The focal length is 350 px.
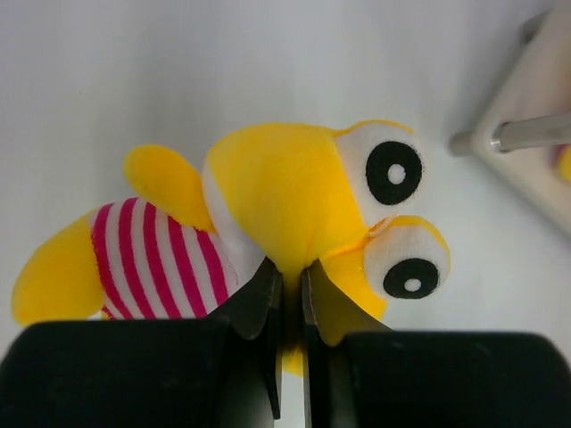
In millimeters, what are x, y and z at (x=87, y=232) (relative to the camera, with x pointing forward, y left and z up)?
(177, 103, -9)

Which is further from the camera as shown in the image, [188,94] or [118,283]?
[188,94]

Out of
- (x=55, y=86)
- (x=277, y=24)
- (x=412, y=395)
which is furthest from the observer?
(x=277, y=24)

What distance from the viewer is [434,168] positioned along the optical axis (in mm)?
370

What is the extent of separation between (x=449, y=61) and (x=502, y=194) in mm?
161

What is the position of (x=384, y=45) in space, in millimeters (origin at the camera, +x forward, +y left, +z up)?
(345, -94, 169)

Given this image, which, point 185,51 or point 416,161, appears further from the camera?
point 185,51

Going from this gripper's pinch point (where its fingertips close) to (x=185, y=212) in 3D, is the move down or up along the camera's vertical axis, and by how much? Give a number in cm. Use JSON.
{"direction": "up", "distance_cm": 2.0}

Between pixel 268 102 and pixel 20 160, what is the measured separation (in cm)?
21.3

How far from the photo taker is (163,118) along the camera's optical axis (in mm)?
304

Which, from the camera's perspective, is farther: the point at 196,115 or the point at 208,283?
the point at 196,115

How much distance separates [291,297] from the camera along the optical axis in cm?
11.9

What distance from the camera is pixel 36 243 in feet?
0.95

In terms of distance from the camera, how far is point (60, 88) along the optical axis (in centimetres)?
28.4

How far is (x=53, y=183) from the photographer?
289 millimetres

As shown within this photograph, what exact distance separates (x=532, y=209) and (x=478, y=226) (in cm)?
7.6

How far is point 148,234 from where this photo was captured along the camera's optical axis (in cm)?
17.3

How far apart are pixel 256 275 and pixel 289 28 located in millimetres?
287

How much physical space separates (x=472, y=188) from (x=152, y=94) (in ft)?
1.12

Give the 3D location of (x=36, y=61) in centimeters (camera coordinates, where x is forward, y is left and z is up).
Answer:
(27.8, 20.5, 12.4)

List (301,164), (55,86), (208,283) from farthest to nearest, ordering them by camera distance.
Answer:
1. (55,86)
2. (208,283)
3. (301,164)

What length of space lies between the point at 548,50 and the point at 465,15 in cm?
9.2

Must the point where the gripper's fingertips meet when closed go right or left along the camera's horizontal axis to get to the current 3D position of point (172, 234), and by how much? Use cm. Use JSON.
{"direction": "left", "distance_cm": 5.9}

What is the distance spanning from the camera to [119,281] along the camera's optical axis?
17.8cm

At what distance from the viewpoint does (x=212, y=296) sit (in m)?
0.18

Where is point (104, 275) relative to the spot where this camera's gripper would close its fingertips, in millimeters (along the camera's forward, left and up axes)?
(28, 96, -12)

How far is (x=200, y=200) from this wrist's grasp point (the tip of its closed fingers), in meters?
0.05
